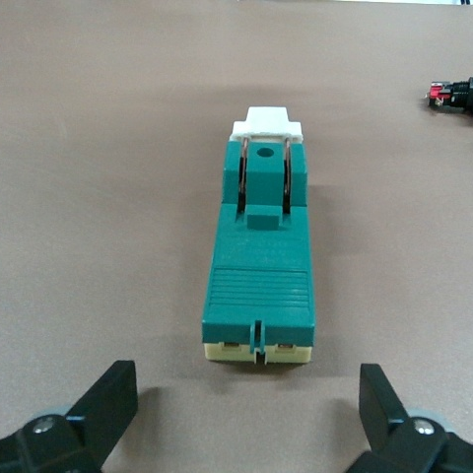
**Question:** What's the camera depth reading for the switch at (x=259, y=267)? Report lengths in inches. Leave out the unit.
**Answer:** 6.3

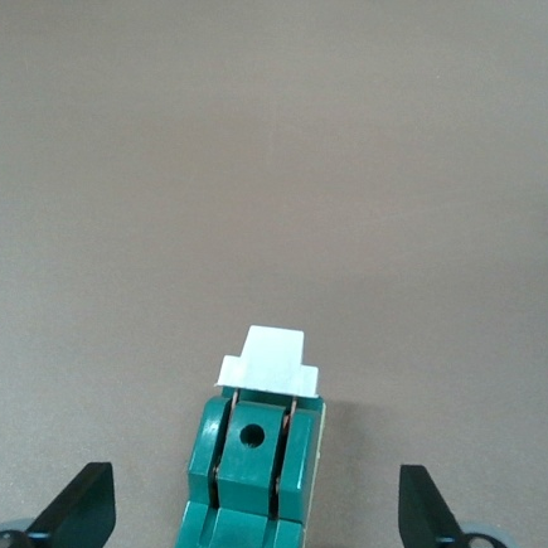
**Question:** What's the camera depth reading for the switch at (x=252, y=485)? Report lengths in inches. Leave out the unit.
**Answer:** 6.5

